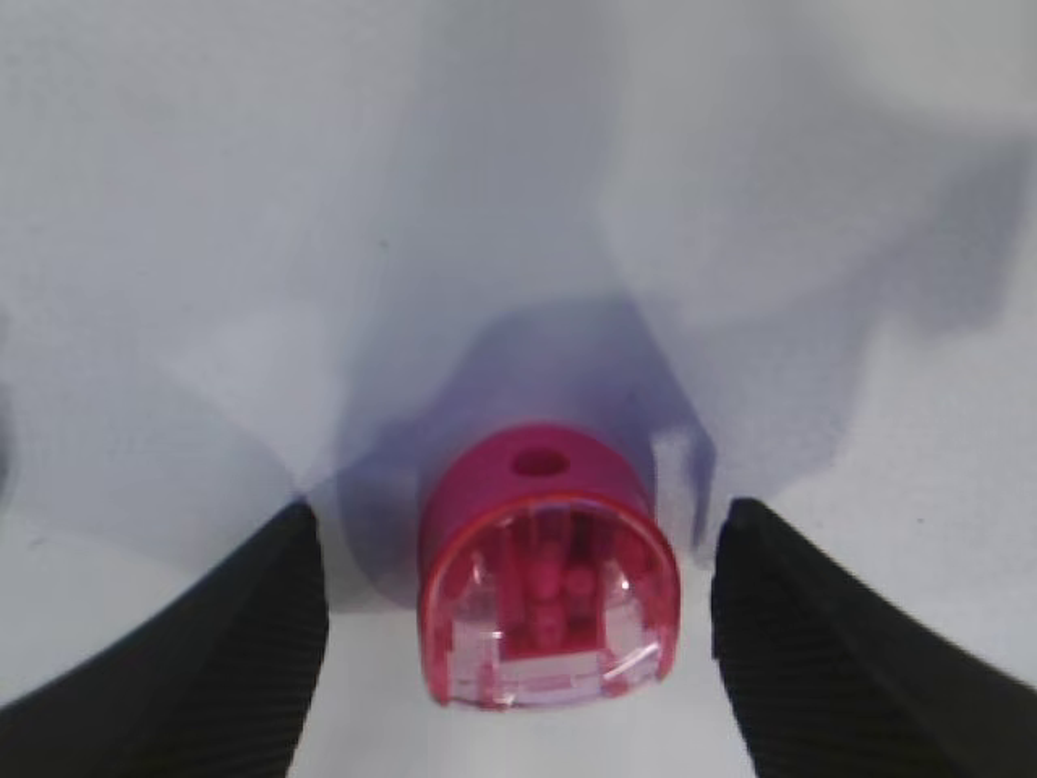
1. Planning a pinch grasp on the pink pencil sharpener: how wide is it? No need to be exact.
The pink pencil sharpener: about 35 millimeters.
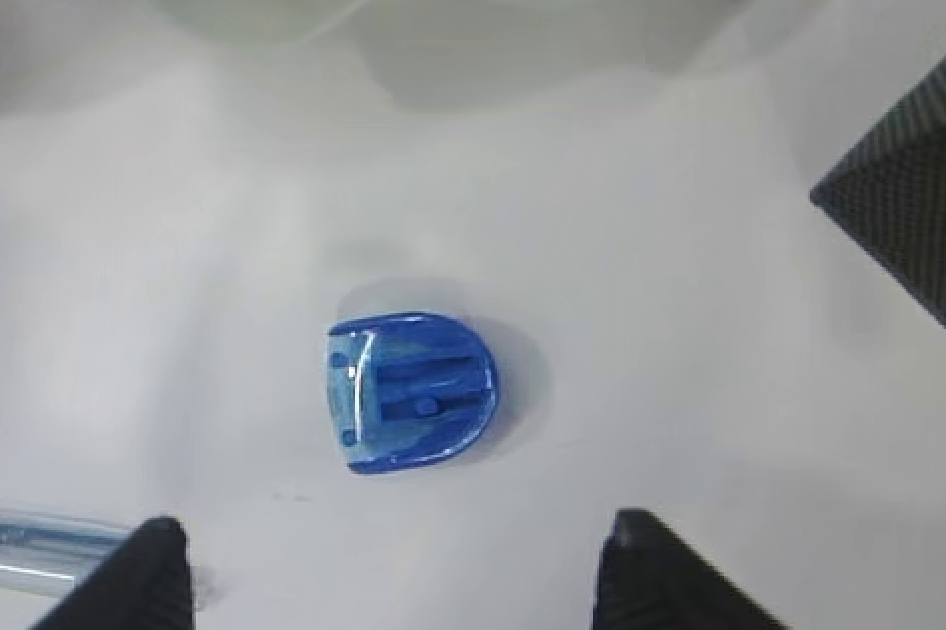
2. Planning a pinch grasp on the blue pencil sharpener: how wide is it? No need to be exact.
The blue pencil sharpener: about 40 millimeters.
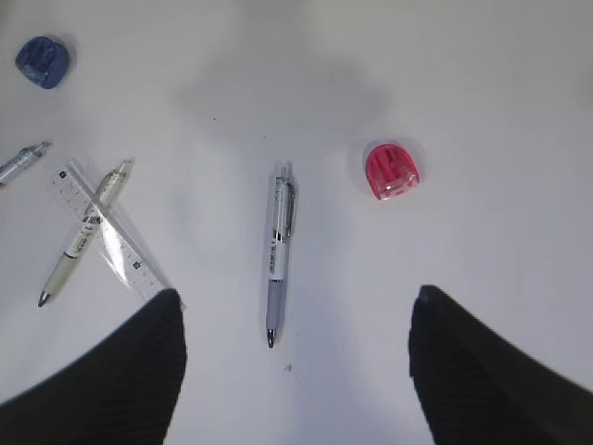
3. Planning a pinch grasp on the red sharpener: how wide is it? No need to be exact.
The red sharpener: about 36 millimeters.
